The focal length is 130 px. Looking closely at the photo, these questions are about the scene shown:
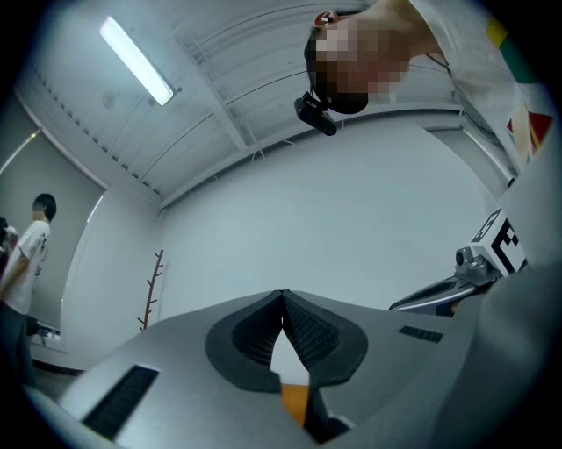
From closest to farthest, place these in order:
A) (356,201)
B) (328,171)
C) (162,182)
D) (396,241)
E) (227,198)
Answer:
1. (396,241)
2. (356,201)
3. (328,171)
4. (227,198)
5. (162,182)

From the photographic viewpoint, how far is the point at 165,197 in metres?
1.979

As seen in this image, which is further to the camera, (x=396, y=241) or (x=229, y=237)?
(x=229, y=237)

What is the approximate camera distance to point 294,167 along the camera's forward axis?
48.49 inches

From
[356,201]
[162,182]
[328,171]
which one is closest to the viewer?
[356,201]

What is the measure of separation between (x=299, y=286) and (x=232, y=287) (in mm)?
489

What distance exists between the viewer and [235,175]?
1559 millimetres

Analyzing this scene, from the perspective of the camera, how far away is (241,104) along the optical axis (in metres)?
1.135

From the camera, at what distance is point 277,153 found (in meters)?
1.470

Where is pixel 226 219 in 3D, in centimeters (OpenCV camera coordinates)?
(-53.0, -5.5, 122.2)

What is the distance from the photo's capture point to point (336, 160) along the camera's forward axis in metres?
1.086

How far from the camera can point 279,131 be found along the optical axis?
131.6cm

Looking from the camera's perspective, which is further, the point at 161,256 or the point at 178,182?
the point at 178,182

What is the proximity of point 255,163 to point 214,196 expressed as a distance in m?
0.646

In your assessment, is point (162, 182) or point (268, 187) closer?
point (268, 187)

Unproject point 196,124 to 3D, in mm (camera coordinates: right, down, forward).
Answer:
(-1011, -1201, 1193)

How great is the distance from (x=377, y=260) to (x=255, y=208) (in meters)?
0.975

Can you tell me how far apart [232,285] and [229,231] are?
1.556ft

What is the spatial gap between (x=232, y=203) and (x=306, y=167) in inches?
31.92

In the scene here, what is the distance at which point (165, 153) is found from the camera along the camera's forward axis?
53.25 inches

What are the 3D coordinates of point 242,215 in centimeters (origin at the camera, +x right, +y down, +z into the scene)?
(-34.5, -9.1, 116.5)

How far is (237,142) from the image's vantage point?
1.342m

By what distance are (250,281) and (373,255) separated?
2.554 ft
